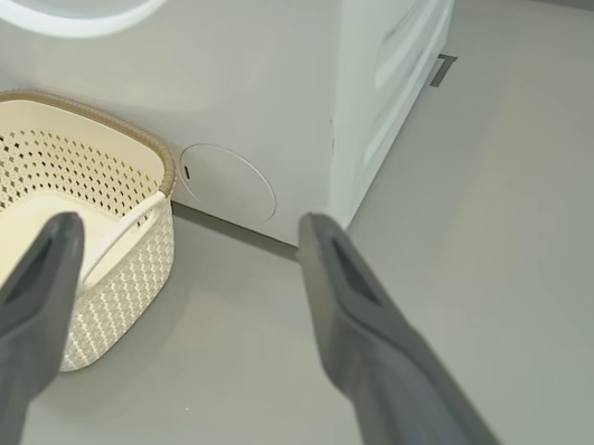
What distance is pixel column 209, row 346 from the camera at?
~54.5 cm

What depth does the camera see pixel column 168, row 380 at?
~51.6 cm

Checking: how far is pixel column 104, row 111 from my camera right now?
~55.8 cm

